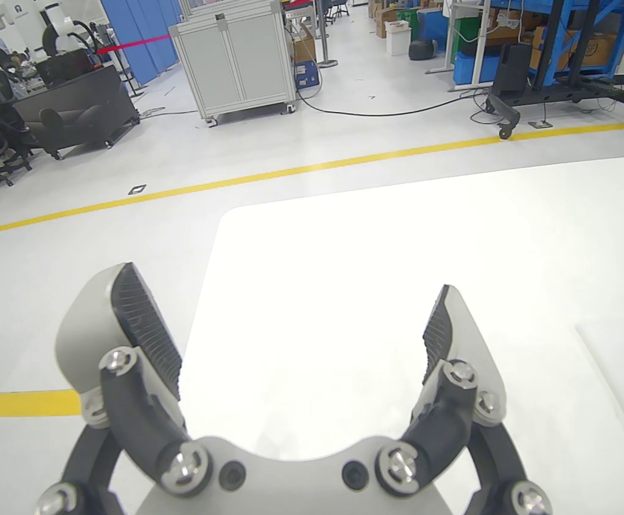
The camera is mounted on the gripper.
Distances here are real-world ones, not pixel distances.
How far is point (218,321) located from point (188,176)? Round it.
2.3 m
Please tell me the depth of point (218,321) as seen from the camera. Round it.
0.3 m
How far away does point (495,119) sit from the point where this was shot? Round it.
2.2 m
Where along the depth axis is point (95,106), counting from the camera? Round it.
3.2 m
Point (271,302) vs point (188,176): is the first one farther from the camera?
no
